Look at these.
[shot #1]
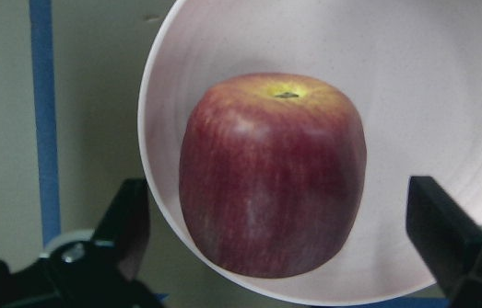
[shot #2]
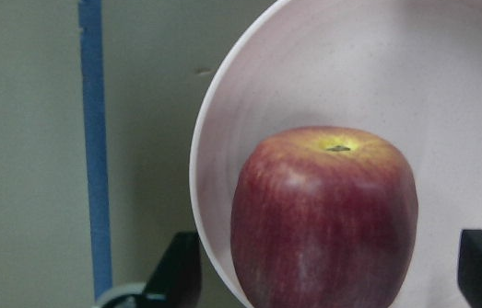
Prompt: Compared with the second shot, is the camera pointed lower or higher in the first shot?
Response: Lower

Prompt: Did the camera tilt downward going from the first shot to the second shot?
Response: No

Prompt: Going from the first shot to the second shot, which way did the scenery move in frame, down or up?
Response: Down

